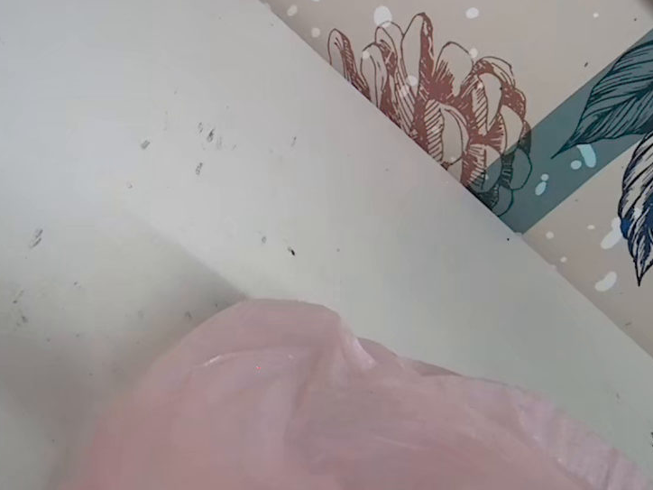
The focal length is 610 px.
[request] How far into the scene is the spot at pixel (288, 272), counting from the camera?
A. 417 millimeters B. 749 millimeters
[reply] A
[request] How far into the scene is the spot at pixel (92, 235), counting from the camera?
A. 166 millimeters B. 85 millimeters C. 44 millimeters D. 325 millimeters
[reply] D
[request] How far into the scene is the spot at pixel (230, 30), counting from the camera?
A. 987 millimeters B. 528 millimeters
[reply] B
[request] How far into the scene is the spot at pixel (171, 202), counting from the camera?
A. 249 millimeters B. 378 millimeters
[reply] B
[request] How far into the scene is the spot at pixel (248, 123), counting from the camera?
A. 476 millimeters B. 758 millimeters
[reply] A
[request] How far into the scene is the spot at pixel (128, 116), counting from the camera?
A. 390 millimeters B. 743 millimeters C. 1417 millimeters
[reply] A
